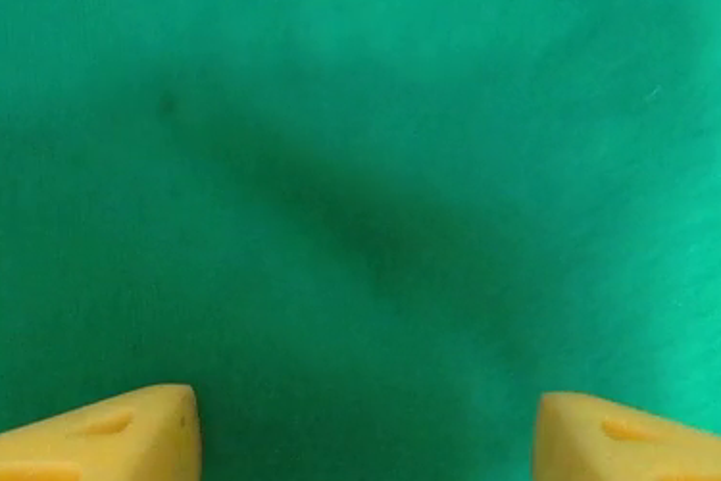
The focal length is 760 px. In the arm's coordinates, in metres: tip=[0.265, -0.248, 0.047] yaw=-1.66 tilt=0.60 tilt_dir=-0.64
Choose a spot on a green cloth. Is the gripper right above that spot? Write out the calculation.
Green cloth: pixel (377, 62)
Going straight down, the gripper lands at: (319, 383)
Gap right in the image ≈ 0.008 m
Gap up in the image ≈ 0.048 m
Image right, in the arm's axes = (cos(yaw), sin(yaw)) = (cos(-1.66), sin(-1.66)) = (-0.089, -0.996)
Image up, in the arm's axes = (-sin(yaw), cos(yaw)) = (0.996, -0.089)
Move = gap right × image right + gap up × image up = 0.008 × (-0.089, -0.996) + 0.048 × (0.996, -0.089) = (0.047, -0.012) m
New position = tip + move = (0.265, -0.248) + (0.047, -0.012) = (0.312, -0.260) m
Distance to move = √(0.047² + (-0.012)²) = 0.049 m
Lined up (within 0.02 m)? 0.049 ≥ 0.02, so no
